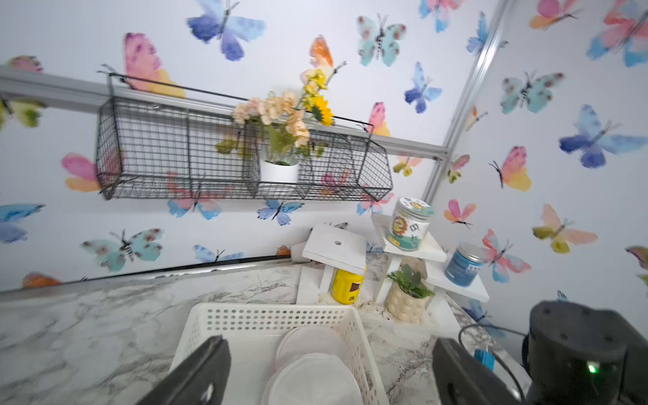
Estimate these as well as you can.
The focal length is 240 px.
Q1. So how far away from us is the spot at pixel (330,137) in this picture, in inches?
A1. 26.2

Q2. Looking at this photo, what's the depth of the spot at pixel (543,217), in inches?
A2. 25.0

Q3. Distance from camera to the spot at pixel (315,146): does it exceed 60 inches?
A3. no

